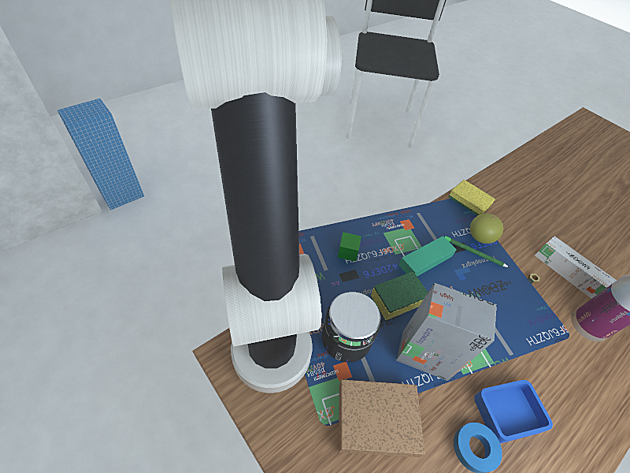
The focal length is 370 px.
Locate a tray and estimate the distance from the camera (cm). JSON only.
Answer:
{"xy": [513, 411], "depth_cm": 60.7}

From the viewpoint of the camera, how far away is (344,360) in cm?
62.5

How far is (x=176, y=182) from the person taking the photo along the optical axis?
1.93 metres

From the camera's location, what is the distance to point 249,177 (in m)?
0.34

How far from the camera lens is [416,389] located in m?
0.59

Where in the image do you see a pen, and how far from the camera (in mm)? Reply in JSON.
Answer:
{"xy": [476, 251], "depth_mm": 800}

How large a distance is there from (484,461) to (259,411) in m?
0.34

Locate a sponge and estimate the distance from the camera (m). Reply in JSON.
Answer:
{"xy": [398, 295], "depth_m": 0.685}

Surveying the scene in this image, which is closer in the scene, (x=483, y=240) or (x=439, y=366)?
(x=439, y=366)

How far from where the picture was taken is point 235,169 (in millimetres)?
344

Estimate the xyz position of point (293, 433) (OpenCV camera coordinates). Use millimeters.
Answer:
(-33, 300, 563)

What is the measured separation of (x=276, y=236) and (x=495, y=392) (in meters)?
0.49

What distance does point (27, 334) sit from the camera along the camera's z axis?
4.539 ft

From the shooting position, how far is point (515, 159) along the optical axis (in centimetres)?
102.6

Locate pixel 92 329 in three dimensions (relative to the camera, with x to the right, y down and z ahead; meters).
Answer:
(-0.848, 0.356, 1.414)

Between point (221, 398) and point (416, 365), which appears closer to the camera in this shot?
point (221, 398)

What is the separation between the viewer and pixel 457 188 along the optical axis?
35.15 inches

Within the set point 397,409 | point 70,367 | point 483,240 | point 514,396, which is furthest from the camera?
point 70,367

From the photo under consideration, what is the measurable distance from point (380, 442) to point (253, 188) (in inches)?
16.56

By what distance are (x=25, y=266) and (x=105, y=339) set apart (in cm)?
52.8
